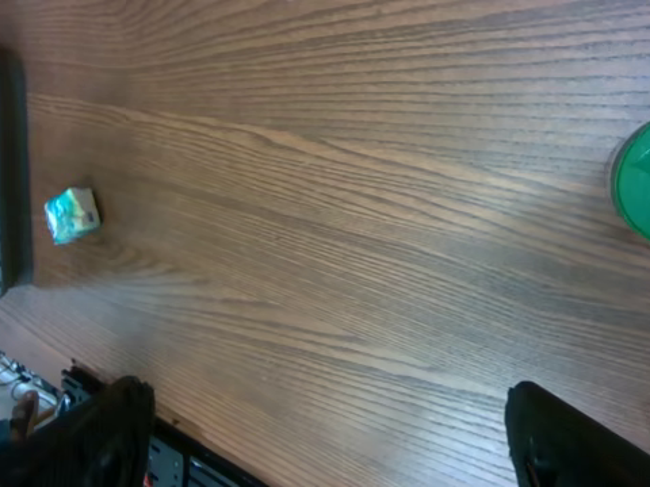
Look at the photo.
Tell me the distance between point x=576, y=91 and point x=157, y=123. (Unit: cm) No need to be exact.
40 centimetres
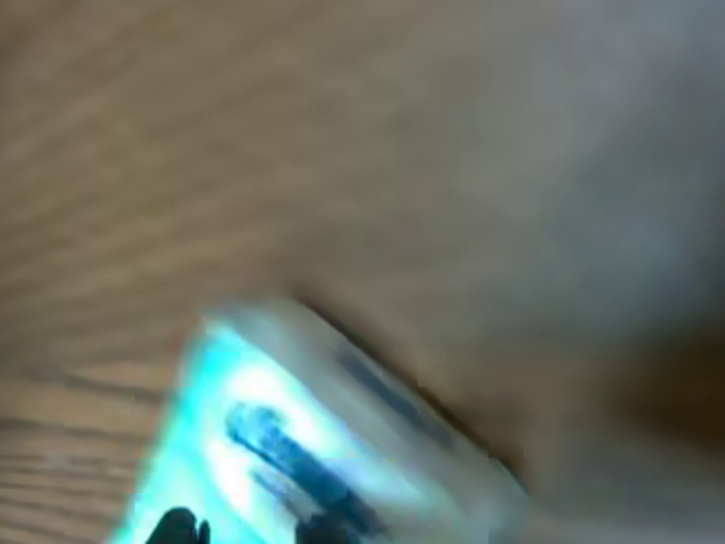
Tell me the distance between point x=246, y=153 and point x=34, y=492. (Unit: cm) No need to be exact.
11 centimetres
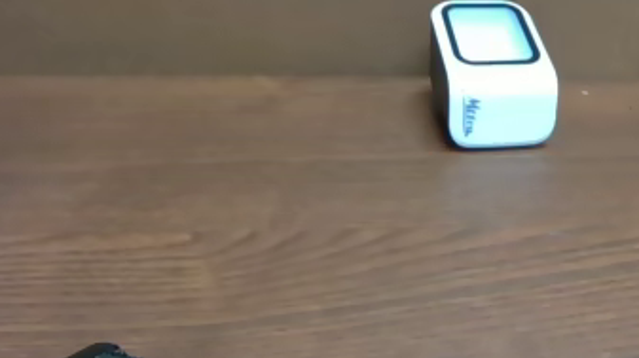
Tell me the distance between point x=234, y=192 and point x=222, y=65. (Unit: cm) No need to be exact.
23 centimetres
